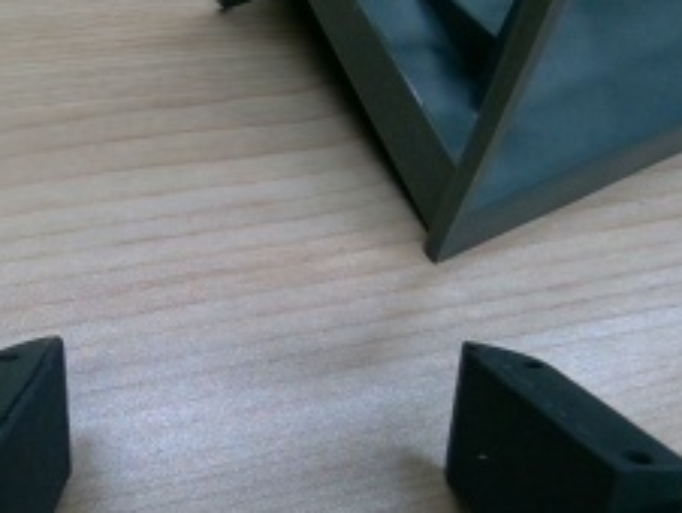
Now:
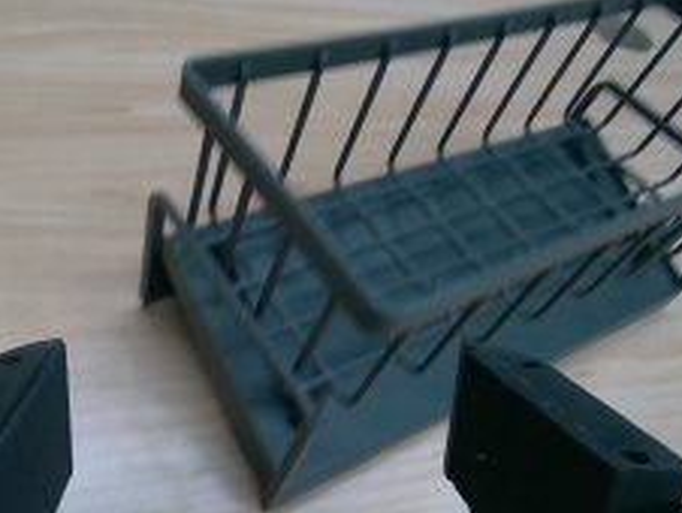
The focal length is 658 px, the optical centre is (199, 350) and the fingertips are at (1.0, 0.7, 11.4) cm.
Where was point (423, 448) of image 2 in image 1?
out of view
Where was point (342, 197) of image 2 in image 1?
out of view
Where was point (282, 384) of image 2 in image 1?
[463, 30]
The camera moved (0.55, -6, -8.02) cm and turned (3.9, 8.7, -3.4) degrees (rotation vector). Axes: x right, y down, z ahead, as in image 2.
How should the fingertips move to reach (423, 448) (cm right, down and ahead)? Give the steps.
Match in image 1: out of view, so can't triangulate
Estimated depth ≈ 24.2 cm
Right of the camera = (x − centre x) × depth ÷ focal length = (423 − 199) × 24.2 ÷ 658 = 8.2 cm
Down from the camera = (y − centre y) × depth ÷ focal length = (448 − 350) × 24.2 ÷ 658 = 3.6 cm
From the fingertips = (right, down, depth) − fingertips = (8.2, 3.6, 24.2) − (1.0, 0.7, 11.4) = (7.2, 2.9, 12.8) cm
Would closing now pinch that exact spot? no
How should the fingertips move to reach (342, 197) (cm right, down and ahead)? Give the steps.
Match in image 1: out of view, so can't triangulate
Estimated depth ≈ 25.4 cm
Right of the camera = (x − centre x) × depth ÷ focal length = (342 − 199) × 25.4 ÷ 658 = 5.5 cm
Down from the camera = (y − centre y) × depth ÷ focal length = (197 − 350) × 25.4 ÷ 658 = -5.9 cm
From the fingertips = (right, down, depth) − fingertips = (5.5, -5.9, 25.4) − (1.0, 0.7, 11.4) = (4.5, -6.6, 14.0) cm
Would closing now pinch that exact spot? no
